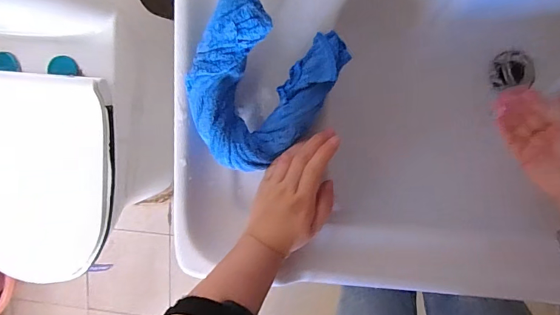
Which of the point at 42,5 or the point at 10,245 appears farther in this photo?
the point at 10,245

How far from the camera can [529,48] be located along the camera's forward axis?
49.4 cm

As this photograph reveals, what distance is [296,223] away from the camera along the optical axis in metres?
0.402

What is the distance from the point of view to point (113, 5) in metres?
0.790

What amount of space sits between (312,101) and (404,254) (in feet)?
0.721

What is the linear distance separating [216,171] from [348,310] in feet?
1.271

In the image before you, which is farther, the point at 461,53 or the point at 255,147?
the point at 461,53

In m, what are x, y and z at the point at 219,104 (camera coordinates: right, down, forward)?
(-0.060, -0.054, 0.399)

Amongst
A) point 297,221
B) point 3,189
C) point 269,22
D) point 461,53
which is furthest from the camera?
point 3,189

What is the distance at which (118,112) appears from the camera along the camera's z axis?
34.69 inches

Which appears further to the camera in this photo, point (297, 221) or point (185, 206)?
point (185, 206)

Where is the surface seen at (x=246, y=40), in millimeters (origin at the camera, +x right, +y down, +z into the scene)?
(-31, -111, 365)

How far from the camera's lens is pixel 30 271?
0.905m

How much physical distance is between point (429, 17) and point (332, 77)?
0.197m

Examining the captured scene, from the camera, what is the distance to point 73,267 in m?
0.885

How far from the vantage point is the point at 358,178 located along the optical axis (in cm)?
49.8

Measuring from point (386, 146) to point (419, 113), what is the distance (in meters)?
0.067

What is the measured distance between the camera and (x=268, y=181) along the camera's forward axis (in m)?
0.420

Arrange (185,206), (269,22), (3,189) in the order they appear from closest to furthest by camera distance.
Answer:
1. (269,22)
2. (185,206)
3. (3,189)

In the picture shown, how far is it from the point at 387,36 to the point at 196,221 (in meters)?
0.328

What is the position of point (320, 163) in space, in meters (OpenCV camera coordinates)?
(0.041, 0.006, 0.389)

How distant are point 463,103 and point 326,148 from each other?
25.1 centimetres

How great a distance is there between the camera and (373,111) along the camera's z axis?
50.2 cm
